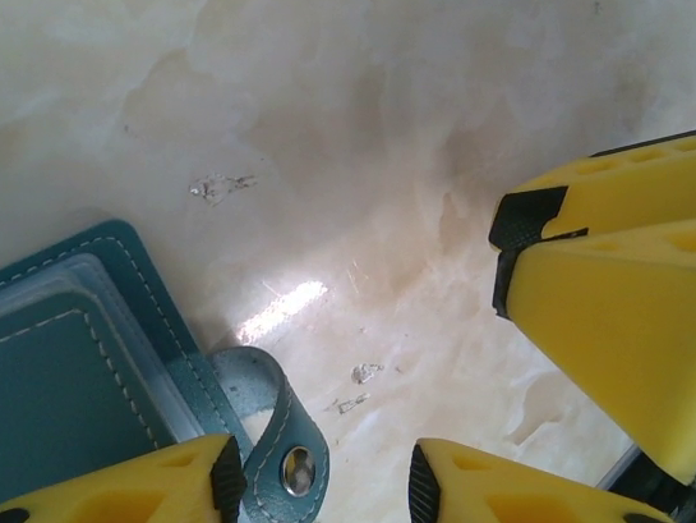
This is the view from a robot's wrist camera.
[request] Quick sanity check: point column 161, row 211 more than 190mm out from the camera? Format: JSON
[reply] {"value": false}
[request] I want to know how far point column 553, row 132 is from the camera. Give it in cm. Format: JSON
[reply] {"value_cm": 18.2}
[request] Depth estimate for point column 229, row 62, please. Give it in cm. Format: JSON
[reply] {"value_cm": 11.5}
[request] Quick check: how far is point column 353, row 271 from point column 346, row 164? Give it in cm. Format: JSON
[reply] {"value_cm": 3.0}
